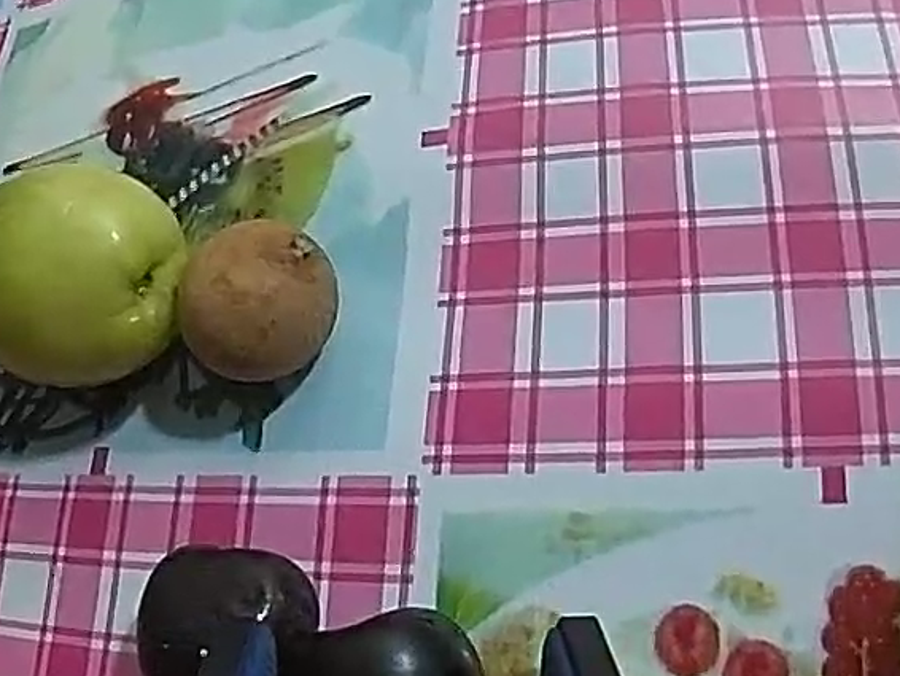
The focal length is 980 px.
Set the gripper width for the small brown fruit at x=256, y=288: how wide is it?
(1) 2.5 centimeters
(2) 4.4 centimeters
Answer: (1) 2.5 centimeters
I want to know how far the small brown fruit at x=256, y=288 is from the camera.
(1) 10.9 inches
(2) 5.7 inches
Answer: (2) 5.7 inches
